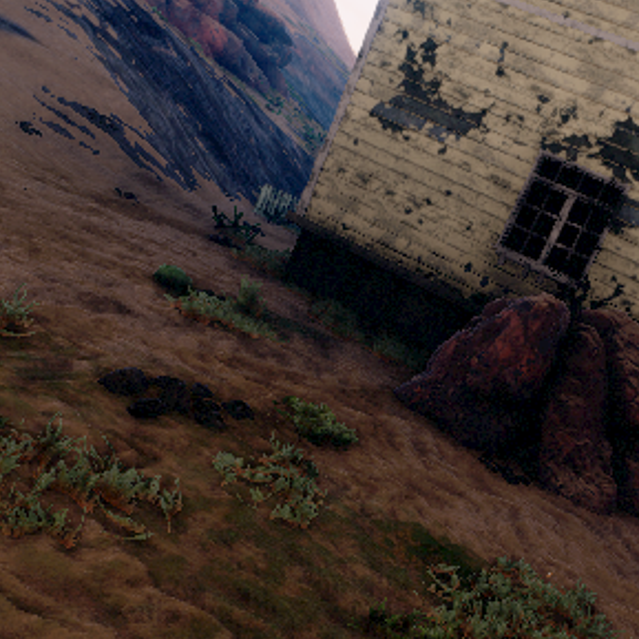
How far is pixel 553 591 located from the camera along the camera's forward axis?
3.78 meters

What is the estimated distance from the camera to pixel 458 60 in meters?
10.9

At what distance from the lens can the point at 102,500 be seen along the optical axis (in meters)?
3.16

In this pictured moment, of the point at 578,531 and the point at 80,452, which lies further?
the point at 578,531

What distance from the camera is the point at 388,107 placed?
11.4 metres

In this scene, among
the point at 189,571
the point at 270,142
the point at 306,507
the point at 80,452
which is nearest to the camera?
the point at 189,571

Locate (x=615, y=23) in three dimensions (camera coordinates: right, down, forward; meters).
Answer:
(4.07, -3.96, 9.72)

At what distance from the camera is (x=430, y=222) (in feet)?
35.8

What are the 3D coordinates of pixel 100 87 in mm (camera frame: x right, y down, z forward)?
(-4544, -4880, 17750)

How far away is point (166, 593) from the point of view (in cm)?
266

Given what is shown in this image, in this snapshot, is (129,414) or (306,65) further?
(306,65)

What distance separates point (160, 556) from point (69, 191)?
944 centimetres

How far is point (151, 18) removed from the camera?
26472 millimetres

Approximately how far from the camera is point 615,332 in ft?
24.4

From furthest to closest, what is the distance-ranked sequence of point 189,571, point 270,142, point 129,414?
point 270,142 → point 129,414 → point 189,571

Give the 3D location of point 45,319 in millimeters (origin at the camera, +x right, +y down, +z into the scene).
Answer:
(-1797, 58, 5309)

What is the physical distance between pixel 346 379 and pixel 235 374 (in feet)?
5.63

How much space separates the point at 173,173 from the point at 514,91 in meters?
8.95

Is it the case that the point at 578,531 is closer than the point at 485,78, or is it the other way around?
the point at 578,531

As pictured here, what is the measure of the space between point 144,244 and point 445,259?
4.15 metres

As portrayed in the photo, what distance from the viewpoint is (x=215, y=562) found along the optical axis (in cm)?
296

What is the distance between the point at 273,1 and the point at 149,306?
64.5 meters

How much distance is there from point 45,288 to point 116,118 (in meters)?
11.6
